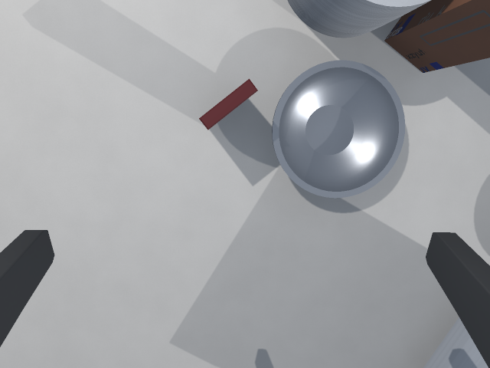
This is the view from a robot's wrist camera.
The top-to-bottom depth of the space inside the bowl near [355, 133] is 0.022 m.
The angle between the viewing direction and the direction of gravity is 11°.
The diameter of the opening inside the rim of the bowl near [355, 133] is 0.083 m.
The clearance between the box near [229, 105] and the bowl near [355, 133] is 0.019 m.
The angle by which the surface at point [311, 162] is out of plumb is 63°.
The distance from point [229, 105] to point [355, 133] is 0.116 m.
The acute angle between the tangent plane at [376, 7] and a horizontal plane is 89°.
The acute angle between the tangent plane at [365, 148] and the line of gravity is 61°.
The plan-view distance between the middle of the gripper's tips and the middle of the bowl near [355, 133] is 0.084 m.
